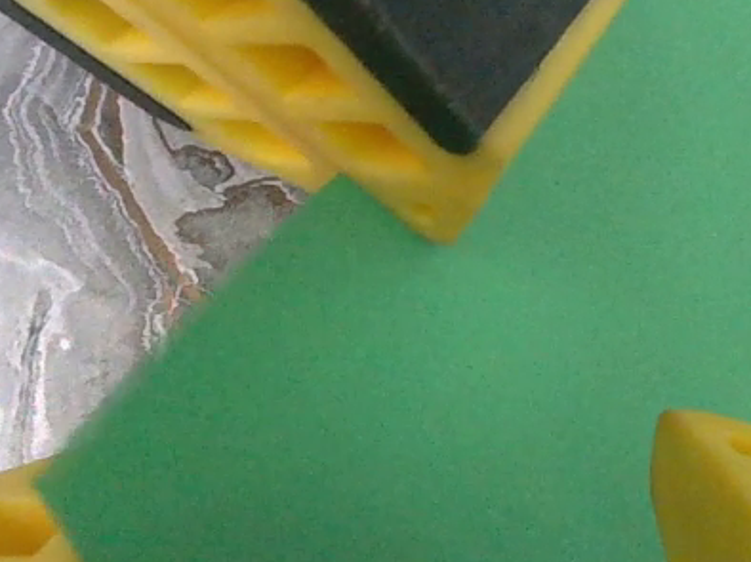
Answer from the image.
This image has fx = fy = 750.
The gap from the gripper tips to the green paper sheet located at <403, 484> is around 1.1 cm.
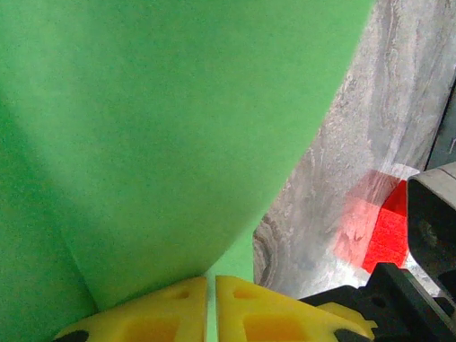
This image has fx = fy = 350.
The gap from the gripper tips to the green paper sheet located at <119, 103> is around 6.0 cm.
